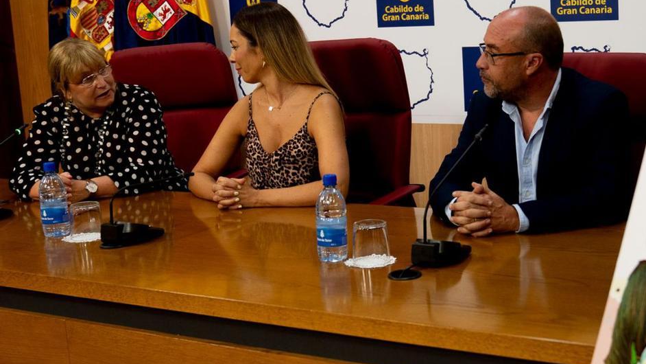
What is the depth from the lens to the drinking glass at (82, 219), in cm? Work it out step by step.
Edge pixels: (82, 201), (82, 243)
True size across the line of sight: about 10.9 cm
Size in pixels = 243 - 201 = 42 px
Focal length: about 850 px
Depth = focal length * true size / size in pixels = 850 * 10.9 / 42 = 220.6 cm
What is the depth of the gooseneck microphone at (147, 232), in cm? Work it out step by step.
Edge pixels: (100, 247), (191, 173)
True size across the line of sight: about 27.6 cm
Size in pixels = sqrt((191 - 100)^2 + (247 - 173)^2) = 117 px
Depth = focal length * true size / size in pixels = 850 * 27.6 / 117 = 200.5 cm
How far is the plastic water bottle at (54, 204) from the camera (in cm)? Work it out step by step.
Edge pixels: (47, 161), (58, 238)
True size across the line of sight: about 19.5 cm
Size in pixels = sqrt((58 - 47)^2 + (238 - 161)^2) = 78 px
Depth = focal length * true size / size in pixels = 850 * 19.5 / 78 = 212.5 cm
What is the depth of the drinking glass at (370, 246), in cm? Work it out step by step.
Edge pixels: (345, 261), (395, 261)
True size across the line of sight: about 10.4 cm
Size in pixels = 395 - 345 = 50 px
Depth = focal length * true size / size in pixels = 850 * 10.4 / 50 = 176.8 cm
